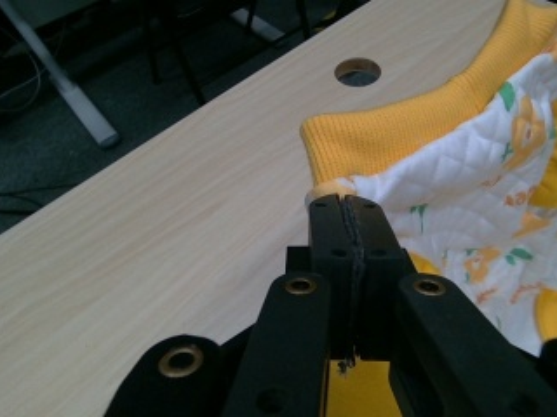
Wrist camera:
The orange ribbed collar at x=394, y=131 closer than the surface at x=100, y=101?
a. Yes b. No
a.
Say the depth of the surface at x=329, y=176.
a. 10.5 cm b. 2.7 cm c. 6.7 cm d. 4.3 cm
a.
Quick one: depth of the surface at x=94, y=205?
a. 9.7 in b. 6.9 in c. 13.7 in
c.
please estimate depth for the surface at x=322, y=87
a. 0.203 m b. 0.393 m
b.
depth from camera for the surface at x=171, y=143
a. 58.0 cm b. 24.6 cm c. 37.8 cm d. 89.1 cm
c.
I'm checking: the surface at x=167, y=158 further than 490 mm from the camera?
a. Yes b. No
b.
